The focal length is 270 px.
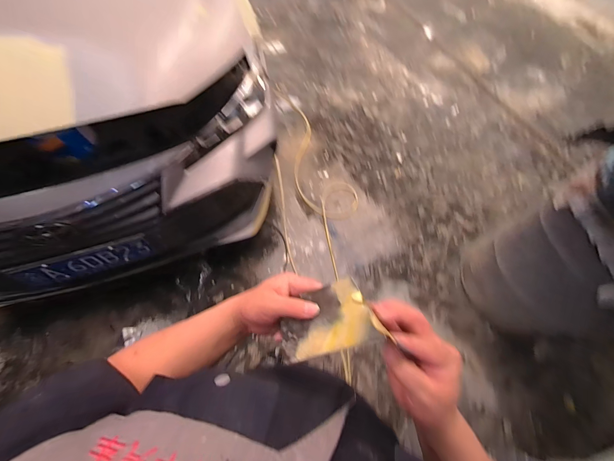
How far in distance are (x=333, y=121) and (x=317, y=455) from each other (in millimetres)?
2080

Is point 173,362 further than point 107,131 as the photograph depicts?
No

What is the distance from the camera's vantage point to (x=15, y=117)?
0.735m

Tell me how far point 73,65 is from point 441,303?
1796mm

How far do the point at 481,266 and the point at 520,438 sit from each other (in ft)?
2.789

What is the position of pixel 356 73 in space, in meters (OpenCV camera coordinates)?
(0.409, -1.303, 2.279)

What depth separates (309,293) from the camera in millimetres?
336

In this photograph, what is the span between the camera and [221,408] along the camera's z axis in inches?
9.30

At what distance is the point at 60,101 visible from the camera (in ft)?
2.641

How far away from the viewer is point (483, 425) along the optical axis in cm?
136.4

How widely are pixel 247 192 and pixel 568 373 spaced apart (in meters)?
1.862

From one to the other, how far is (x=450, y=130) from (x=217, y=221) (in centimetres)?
185.5

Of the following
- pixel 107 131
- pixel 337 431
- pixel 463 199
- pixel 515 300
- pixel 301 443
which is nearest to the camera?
pixel 301 443

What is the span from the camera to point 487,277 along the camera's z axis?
1469 mm

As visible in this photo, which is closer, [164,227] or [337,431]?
[337,431]

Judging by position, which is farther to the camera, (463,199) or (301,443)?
(463,199)

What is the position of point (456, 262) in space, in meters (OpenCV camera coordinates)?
(0.881, 0.191, 1.620)

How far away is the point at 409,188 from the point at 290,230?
851 millimetres

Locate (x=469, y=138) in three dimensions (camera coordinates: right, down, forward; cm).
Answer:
(120.3, -68.1, 202.5)

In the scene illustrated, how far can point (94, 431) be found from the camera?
202 mm

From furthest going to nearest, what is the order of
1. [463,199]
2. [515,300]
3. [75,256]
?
[463,199], [515,300], [75,256]

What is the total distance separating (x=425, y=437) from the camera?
0.305 metres

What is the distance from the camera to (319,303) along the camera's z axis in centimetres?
32.5
